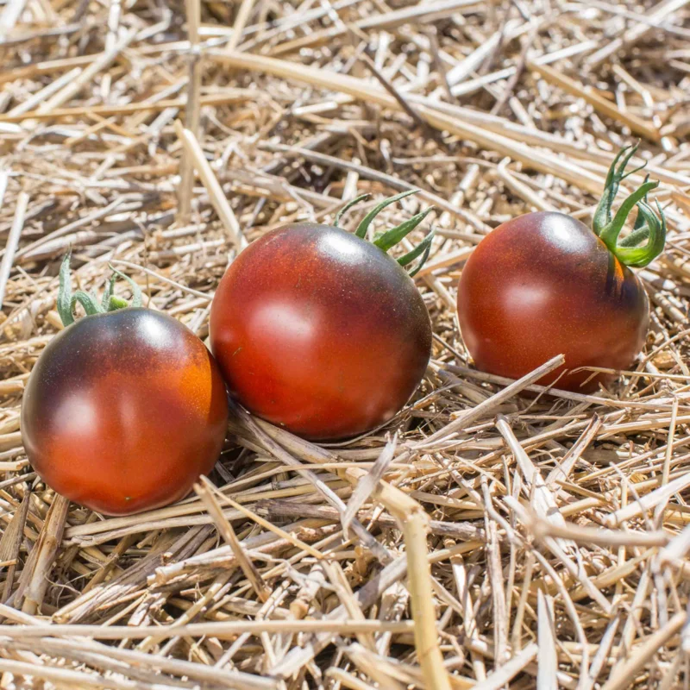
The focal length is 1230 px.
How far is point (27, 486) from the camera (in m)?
0.269
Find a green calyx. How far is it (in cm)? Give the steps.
Pixel: (643, 224)
Opposite edges: (618, 152), (639, 267)
Size in the image = √((639 − 618)² + (267 − 152)²) = 117 px
Real size ≈ 2.6 cm
Depth = focal length × real size ÷ size in the image = 1230 × 2.6 ÷ 117 = 27.3 cm
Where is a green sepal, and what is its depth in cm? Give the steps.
Pixel: (613, 187)
Opposite edges: (594, 233), (637, 141)
Size in the image = √((637 − 594)² + (233 − 141)²) = 102 px
Real size ≈ 2.3 cm
Depth = focal length × real size ÷ size in the image = 1230 × 2.3 ÷ 102 = 27.7 cm
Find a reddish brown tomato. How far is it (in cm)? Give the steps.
Pixel: (319, 331)
Opposite edges: (228, 269), (410, 393)
Size in the image = √((410 − 228)² + (393 − 269)²) = 220 px
Real size ≈ 4.6 cm
Depth = focal length × real size ÷ size in the image = 1230 × 4.6 ÷ 220 = 25.7 cm
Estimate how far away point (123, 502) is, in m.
0.250
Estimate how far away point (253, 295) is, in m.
0.257
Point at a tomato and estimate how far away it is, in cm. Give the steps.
Pixel: (123, 411)
Opposite edges: (51, 486), (196, 337)
Size in the image = √((196 − 51)² + (486 − 337)²) = 208 px
Real size ≈ 4.2 cm
Depth = focal length × real size ÷ size in the image = 1230 × 4.2 ÷ 208 = 24.8 cm
